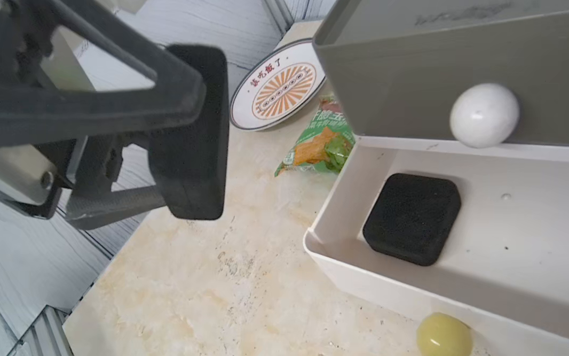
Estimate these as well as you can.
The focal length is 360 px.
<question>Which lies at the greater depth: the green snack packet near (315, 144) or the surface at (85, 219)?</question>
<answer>The green snack packet near (315, 144)</answer>
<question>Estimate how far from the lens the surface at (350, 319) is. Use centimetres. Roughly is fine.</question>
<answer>34 cm</answer>
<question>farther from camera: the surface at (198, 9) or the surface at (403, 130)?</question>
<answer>The surface at (198, 9)</answer>
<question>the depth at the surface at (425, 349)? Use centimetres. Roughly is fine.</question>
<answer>20 cm</answer>
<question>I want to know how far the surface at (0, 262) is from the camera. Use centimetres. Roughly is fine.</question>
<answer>57 cm</answer>
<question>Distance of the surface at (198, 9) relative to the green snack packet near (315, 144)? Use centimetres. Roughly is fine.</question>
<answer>43 cm</answer>
